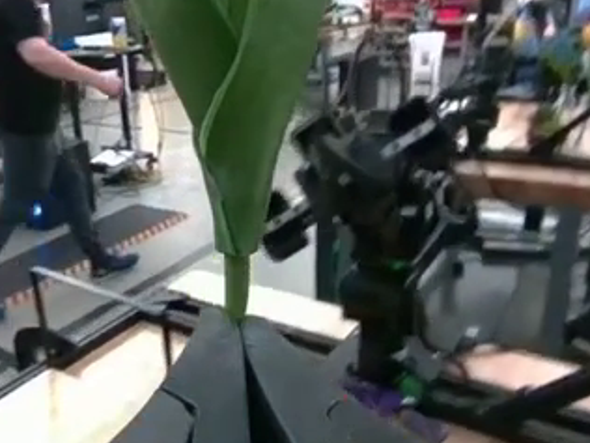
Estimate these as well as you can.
When you look at this photo, can you tell me which of the two, the surface at 361,210 or the surface at 152,245, is positioned farther away from the camera that took it? the surface at 152,245
the surface at 581,187 or the surface at 503,300 nearer to camera the surface at 581,187
How far apart, point to point, are the surface at 34,425 and the surface at 503,300? 2.05 metres
